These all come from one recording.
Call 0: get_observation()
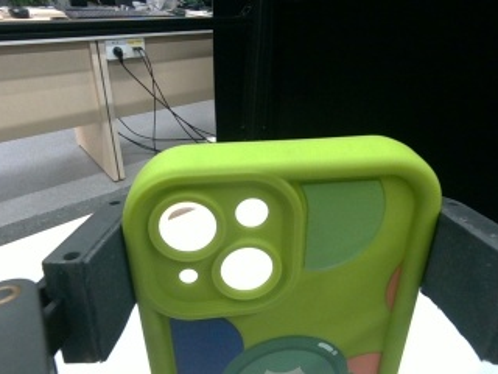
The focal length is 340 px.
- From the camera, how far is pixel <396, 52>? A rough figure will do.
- 975 millimetres
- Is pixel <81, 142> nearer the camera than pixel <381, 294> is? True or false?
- False
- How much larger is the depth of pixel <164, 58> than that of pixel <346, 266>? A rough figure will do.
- 1532 millimetres
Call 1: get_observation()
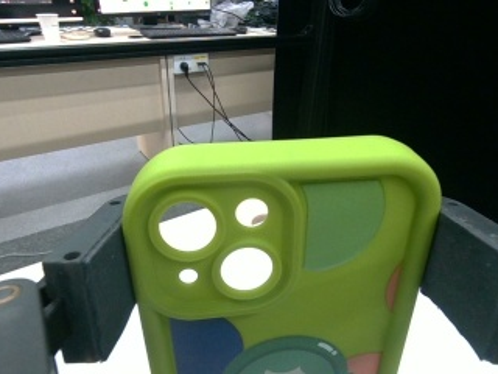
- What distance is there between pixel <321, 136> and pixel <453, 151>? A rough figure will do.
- 563 millimetres
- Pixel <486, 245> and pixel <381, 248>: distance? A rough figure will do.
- 20 millimetres
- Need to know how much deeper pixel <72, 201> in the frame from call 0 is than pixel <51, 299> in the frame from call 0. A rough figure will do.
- 1529 millimetres
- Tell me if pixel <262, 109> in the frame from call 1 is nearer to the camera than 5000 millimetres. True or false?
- True
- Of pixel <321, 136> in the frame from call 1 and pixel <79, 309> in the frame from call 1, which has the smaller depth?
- Pixel <79, 309> in the frame from call 1
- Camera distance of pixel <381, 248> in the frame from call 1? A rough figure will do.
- 79 millimetres
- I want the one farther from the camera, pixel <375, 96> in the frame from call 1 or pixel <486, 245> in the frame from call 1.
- Pixel <375, 96> in the frame from call 1
